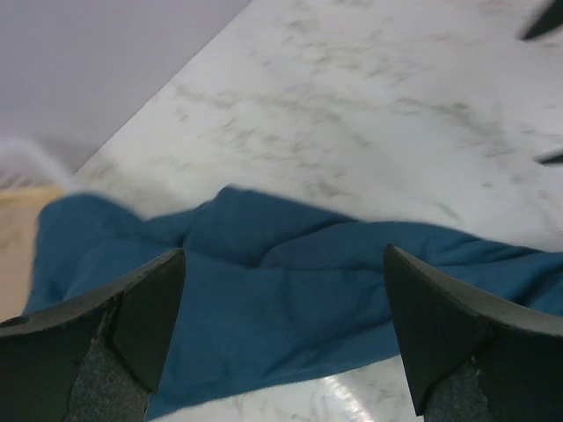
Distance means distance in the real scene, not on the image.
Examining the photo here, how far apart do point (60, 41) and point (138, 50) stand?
0.090m

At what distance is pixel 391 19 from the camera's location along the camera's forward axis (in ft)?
1.467

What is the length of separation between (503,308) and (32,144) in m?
0.443

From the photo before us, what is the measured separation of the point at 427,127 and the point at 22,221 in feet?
1.572

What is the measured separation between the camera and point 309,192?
0.416 m

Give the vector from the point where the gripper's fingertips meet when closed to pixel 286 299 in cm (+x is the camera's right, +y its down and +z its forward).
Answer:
(0.1, 7.1, 20.6)

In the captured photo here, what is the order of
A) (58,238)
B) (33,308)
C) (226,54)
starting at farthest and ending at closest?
(226,54), (58,238), (33,308)

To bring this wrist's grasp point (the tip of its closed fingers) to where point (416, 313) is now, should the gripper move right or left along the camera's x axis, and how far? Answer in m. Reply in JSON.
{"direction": "right", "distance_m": 0.044}

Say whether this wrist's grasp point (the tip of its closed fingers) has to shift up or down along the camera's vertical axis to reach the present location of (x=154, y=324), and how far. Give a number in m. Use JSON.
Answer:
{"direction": "down", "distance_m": 0.019}

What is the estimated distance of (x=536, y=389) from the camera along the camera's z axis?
60mm

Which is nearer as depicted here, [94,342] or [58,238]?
[94,342]

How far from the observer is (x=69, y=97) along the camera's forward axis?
39.1 cm

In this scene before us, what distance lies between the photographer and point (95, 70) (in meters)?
0.392

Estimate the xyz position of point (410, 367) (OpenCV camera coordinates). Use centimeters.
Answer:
(4.3, 5.4, 11.8)

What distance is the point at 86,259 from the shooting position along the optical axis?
1.076ft

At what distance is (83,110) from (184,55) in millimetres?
151

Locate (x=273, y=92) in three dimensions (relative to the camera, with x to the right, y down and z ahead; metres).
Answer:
(-0.018, -0.157, 0.451)

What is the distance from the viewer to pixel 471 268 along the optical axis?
13.71 inches

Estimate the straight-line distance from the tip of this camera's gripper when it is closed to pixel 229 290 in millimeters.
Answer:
201

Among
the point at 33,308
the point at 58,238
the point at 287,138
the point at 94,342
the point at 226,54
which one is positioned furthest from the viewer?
the point at 226,54

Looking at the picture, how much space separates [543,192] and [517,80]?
138 millimetres

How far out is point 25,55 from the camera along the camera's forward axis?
0.329 metres

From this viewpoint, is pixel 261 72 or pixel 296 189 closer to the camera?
pixel 296 189

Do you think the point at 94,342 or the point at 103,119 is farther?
the point at 103,119

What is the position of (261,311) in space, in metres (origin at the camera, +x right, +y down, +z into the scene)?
(-0.024, 0.098, 0.339)

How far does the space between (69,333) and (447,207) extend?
0.391 m

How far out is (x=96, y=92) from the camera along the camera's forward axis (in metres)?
0.413
